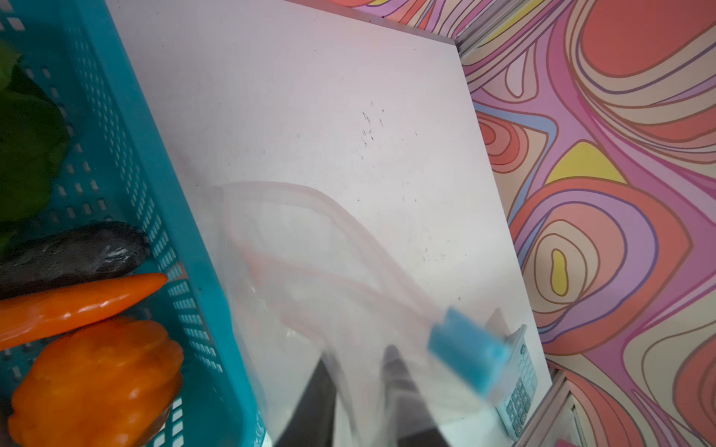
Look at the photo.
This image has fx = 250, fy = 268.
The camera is eleven inches above the work surface.
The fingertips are eight inches off the work surface.
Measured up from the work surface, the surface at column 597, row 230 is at five inches.
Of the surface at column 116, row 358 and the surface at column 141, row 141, the surface at column 141, row 141 is higher.
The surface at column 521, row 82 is three inches above the work surface.
